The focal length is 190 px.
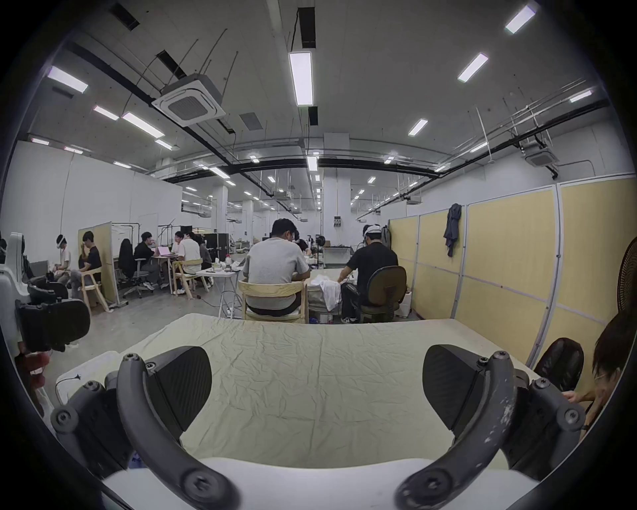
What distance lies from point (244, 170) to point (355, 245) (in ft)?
16.605

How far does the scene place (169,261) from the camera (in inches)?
113.75

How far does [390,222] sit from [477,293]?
237.7 centimetres

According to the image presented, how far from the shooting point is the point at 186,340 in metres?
0.815

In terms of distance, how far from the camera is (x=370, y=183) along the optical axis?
756.2 centimetres

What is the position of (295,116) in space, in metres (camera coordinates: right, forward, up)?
(-0.780, 5.070, 4.585)

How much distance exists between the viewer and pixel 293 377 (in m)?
0.662

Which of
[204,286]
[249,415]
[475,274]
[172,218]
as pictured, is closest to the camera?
[249,415]

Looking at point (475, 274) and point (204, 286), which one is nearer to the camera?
point (475, 274)

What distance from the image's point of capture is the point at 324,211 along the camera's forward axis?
670.2cm

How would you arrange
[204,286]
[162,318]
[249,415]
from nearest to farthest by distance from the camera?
[249,415] < [162,318] < [204,286]

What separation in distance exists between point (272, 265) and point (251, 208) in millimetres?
7133

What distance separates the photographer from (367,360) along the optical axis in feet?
2.524

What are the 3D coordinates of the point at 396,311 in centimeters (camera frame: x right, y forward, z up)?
(103.8, 231.3, -75.7)

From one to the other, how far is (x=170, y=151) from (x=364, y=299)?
30.004 feet

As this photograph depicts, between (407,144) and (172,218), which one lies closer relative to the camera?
(172,218)

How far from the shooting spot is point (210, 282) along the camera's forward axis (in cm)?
377.9

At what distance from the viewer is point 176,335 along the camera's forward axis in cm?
83.4

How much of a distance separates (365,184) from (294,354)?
7.850m

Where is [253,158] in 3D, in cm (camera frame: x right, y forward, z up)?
(-240.1, 605.7, 353.7)

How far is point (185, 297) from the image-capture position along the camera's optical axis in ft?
9.283

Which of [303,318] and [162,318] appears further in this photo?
[162,318]

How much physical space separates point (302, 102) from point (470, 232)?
3.139m
